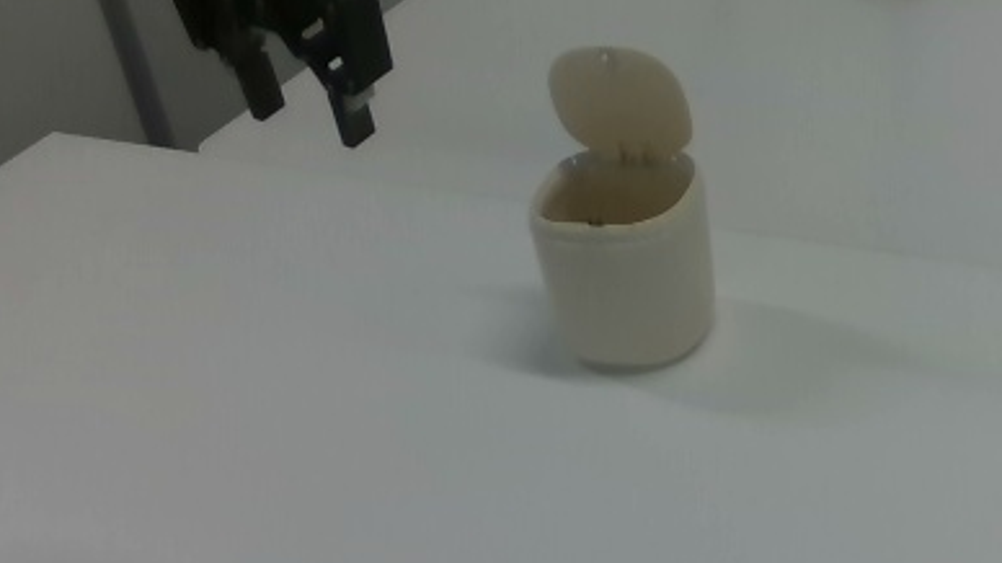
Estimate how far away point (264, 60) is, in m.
0.92
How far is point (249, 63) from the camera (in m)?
0.91
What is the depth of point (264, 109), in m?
0.93
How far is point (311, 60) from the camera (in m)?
0.85
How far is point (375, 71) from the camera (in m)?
0.85
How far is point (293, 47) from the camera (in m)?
0.85
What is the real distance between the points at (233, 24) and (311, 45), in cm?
5.3
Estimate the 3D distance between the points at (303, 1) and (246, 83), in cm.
10.0
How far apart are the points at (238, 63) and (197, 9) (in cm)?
3.8
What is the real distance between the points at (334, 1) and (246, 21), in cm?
8.4
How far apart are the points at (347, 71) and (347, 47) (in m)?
0.02
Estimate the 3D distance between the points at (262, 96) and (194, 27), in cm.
5.4
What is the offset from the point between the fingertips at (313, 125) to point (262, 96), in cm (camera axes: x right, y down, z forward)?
-3.2, -1.8, 0.7
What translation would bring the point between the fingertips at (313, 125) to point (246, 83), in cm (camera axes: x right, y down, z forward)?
-3.8, -2.3, -0.5
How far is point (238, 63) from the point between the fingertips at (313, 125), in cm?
5.5
